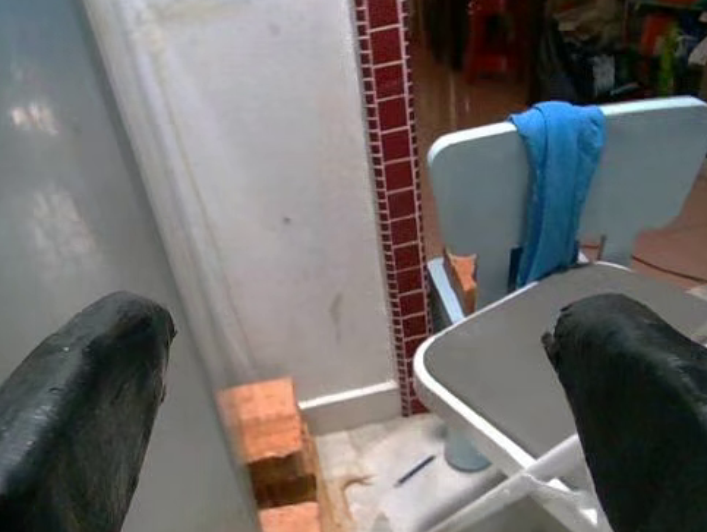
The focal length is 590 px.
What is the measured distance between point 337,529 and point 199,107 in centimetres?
73.9

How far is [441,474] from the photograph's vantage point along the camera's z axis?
1085 millimetres

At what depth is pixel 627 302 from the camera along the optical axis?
0.093 m

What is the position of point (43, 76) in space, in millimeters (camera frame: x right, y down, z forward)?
(-220, -134, 405)

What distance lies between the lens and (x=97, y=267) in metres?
0.477

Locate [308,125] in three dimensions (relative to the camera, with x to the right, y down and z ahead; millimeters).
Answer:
(-73, -219, 921)

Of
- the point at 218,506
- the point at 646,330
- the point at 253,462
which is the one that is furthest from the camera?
the point at 253,462

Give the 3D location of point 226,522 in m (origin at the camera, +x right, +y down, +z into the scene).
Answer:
(-0.150, 0.301, 0.673)

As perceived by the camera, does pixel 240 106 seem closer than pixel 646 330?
No

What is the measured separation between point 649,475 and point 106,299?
8.3 centimetres

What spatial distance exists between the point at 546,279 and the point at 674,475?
80.4 cm

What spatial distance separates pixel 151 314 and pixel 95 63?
1.266 ft

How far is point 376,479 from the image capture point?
1.091 meters

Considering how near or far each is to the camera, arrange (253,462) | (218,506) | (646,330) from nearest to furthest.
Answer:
(646,330), (218,506), (253,462)

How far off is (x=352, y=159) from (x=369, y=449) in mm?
572

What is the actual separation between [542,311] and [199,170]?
1.805 ft

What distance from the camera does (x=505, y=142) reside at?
2.468ft

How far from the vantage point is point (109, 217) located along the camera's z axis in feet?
1.516

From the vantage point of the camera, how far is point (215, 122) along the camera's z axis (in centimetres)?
89.2

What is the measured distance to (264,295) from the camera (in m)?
1.042

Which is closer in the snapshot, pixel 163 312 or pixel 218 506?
pixel 163 312

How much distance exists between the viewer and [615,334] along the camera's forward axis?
0.086 m
